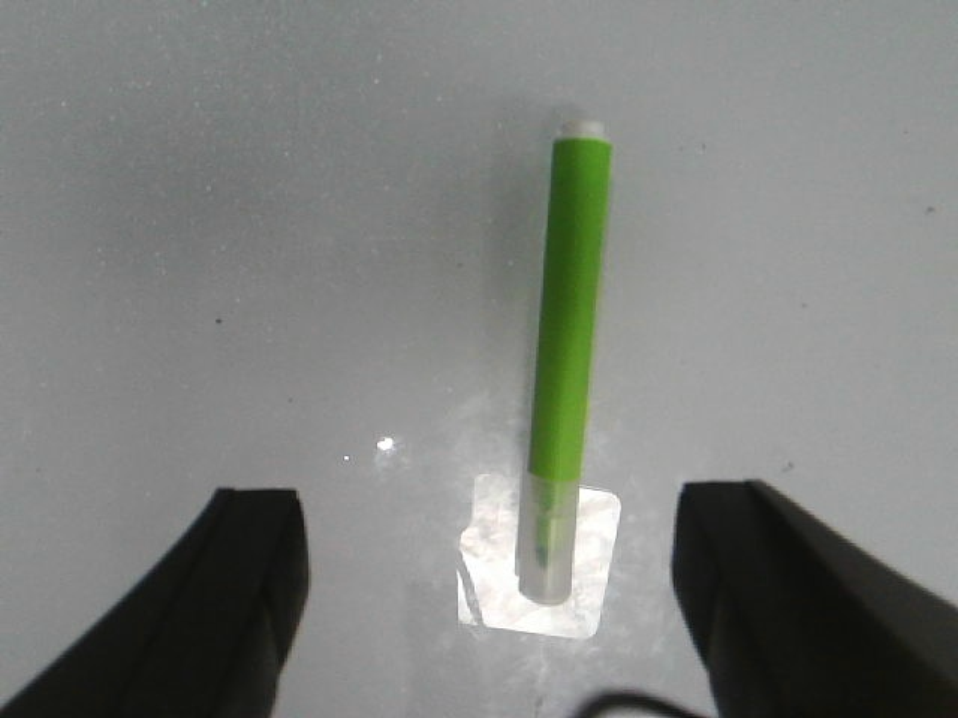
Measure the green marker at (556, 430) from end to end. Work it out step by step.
Real span ≈ 13.9 cm
Opposite edges: (541, 601), (585, 122)
Span in pixels = √((585 − 541)² + (601 − 122)²) = 481 px
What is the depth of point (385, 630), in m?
0.219
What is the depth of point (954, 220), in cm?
21.5
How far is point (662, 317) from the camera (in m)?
0.214
